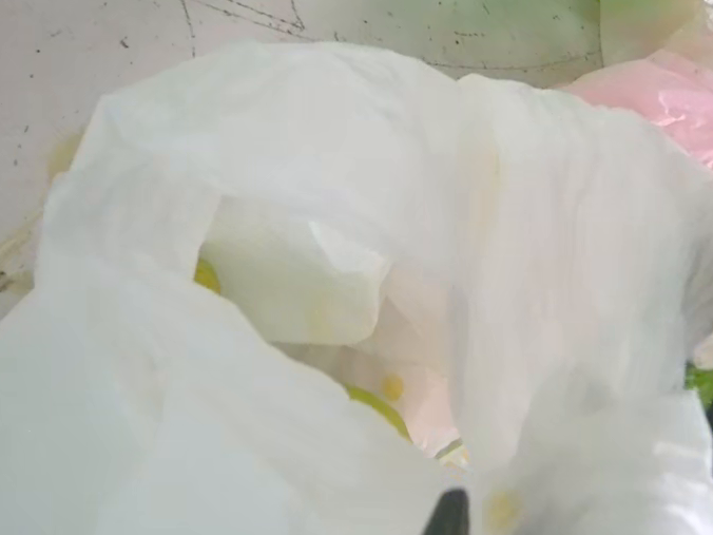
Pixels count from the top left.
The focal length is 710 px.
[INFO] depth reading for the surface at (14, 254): 31.4 cm
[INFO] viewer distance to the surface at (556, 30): 43.7 cm
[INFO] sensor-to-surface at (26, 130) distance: 31.6 cm
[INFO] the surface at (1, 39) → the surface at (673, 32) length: 33.0 cm
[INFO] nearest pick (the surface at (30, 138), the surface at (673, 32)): the surface at (30, 138)
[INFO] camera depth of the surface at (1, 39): 31.3 cm
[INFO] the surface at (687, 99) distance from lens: 34.6 cm
